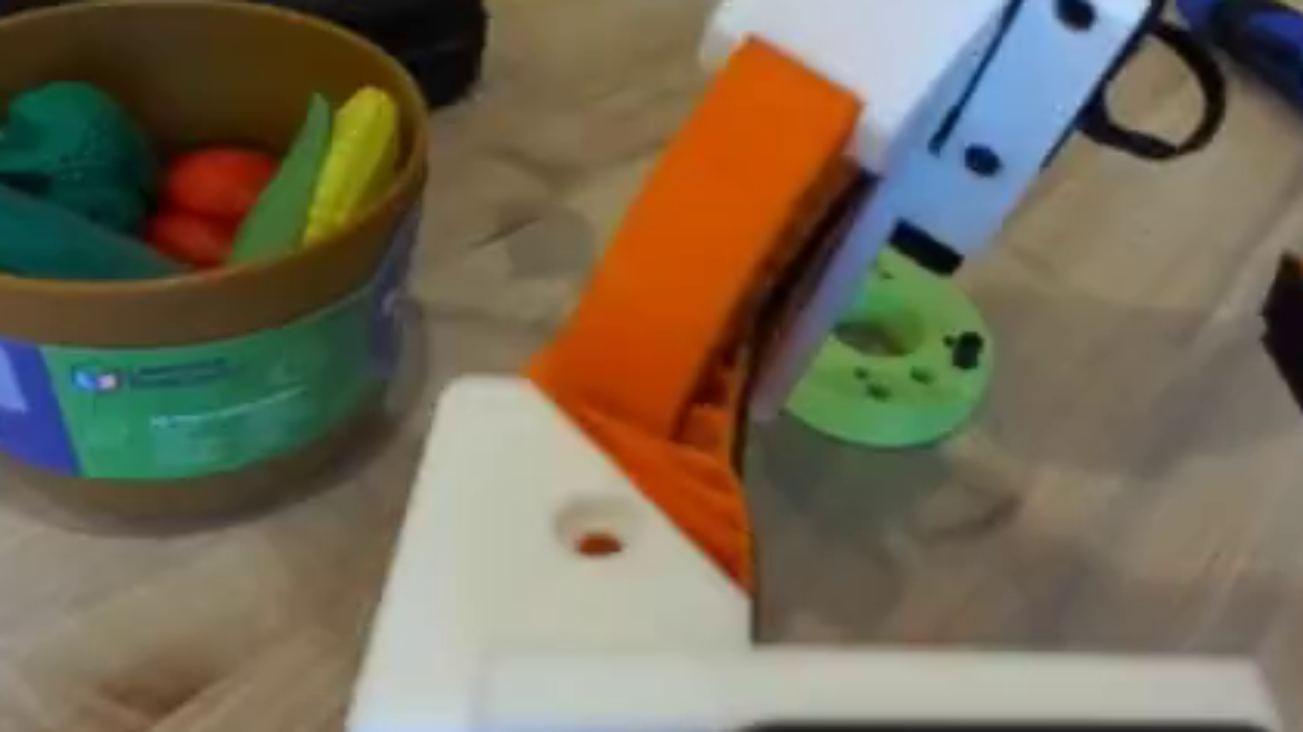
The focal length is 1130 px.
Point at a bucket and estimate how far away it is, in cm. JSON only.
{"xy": [150, 398], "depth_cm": 27.4}
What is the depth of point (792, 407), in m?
0.38
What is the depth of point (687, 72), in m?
0.56
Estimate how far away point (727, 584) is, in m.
0.11
